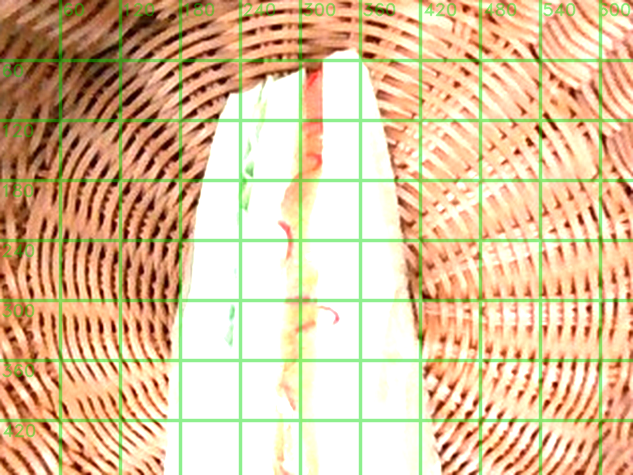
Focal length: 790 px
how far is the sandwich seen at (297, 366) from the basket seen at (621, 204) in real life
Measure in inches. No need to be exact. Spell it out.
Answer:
five inches
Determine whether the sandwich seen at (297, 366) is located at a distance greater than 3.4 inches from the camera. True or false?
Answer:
true
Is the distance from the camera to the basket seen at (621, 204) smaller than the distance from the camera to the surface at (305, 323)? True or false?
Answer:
false
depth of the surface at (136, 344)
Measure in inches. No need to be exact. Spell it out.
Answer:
eleven inches
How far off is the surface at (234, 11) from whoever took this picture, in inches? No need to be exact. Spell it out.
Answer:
ten inches
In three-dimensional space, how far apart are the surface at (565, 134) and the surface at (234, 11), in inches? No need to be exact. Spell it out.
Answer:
four inches
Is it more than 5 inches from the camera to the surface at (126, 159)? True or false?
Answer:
true
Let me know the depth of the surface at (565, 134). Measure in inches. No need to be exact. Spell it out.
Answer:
ten inches
